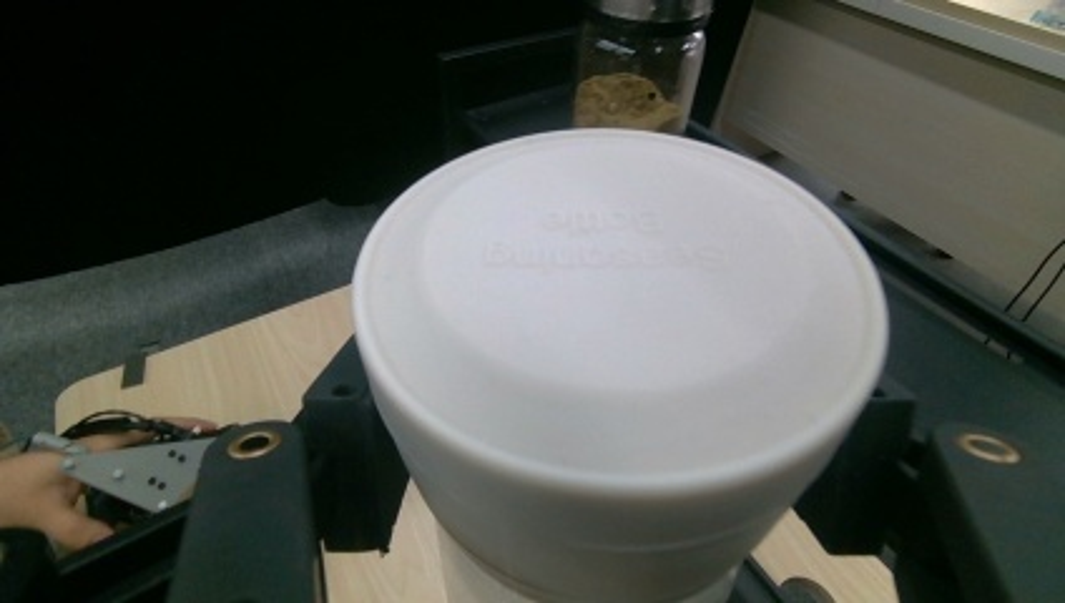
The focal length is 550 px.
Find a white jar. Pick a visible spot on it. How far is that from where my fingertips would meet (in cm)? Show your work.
Where the fingertips would meet: at (574, 333), depth ≈ 11.2 cm
White jar: at (621, 340), depth ≈ 6.0 cm
Forward = object depth - fingertip depth = 6.0 - 11.2 = -5.2 cm
Right of the fingertips ≈ 0.1 cm
Down from the fingertips ≈ -0.2 cm
Total distance = √(forward² + right² + down²) = √((-5.2)² + 0.1² + (-0.2)²) = 5.2 cm
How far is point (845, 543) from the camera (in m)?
0.077
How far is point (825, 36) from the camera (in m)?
1.891
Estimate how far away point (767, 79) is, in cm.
211.2
